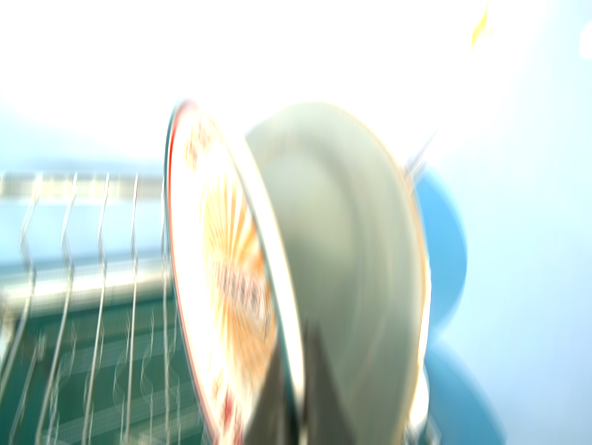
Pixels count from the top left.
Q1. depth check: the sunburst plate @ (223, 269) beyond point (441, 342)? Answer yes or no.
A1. No

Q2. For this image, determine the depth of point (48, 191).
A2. 21.7 centimeters

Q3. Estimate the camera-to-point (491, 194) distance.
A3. 45.4 centimeters

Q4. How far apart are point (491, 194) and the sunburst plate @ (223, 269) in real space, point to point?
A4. 49.4 centimeters

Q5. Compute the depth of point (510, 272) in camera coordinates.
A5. 43.9 centimeters

